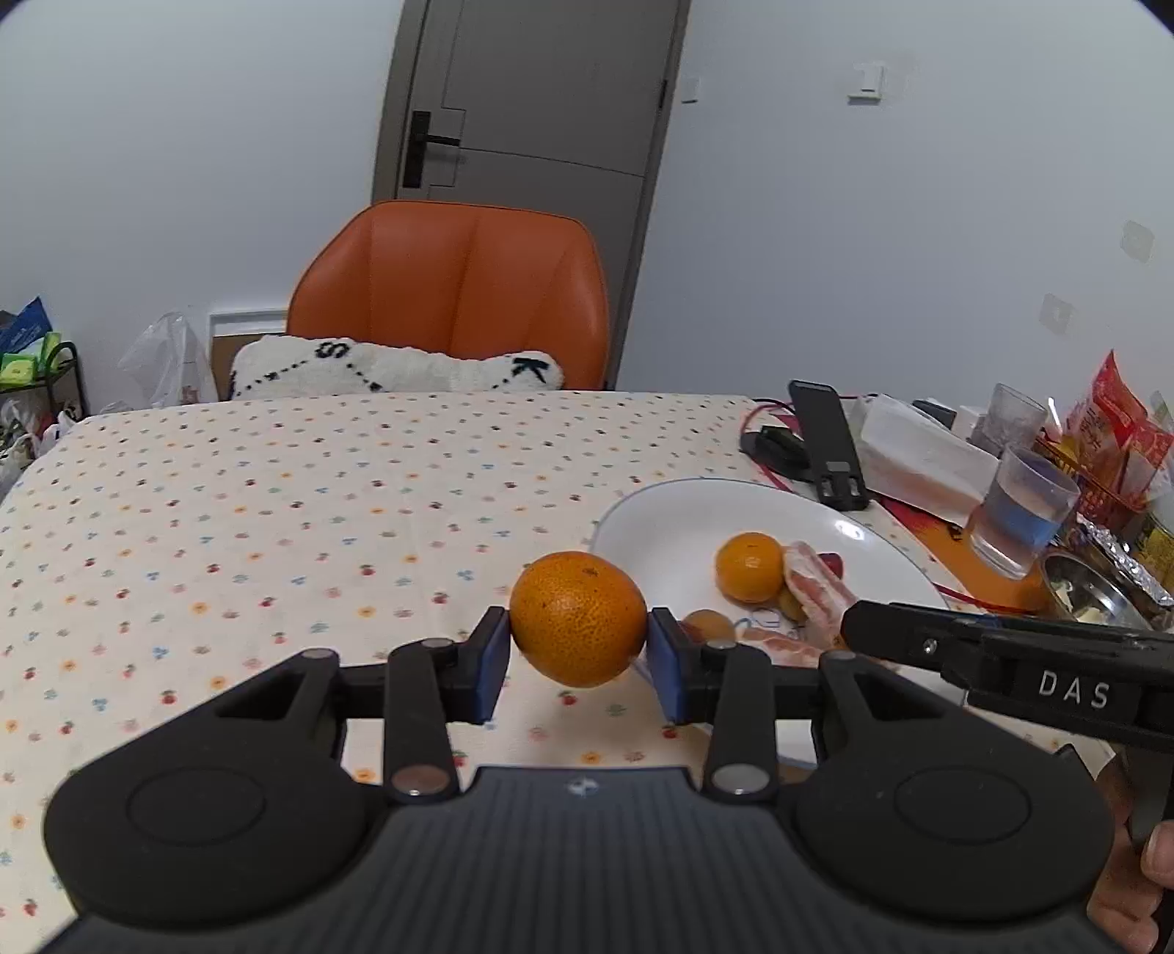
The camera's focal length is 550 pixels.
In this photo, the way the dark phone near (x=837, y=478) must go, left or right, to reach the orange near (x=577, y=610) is left.
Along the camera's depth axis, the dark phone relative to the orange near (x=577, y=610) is farther.
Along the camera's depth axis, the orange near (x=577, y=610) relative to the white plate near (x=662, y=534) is closer.
